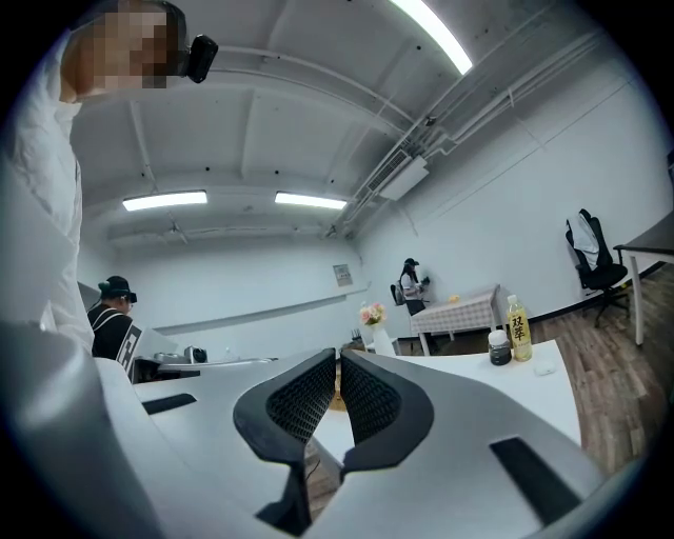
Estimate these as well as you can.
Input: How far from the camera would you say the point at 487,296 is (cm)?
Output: 125.3cm.
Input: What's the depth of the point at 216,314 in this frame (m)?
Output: 2.327m.
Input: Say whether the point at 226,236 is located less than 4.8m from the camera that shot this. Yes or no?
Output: Yes.
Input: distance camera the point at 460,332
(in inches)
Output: 85.0in.
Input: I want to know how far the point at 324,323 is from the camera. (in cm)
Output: 327.3cm.
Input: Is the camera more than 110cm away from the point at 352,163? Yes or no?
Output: Yes.
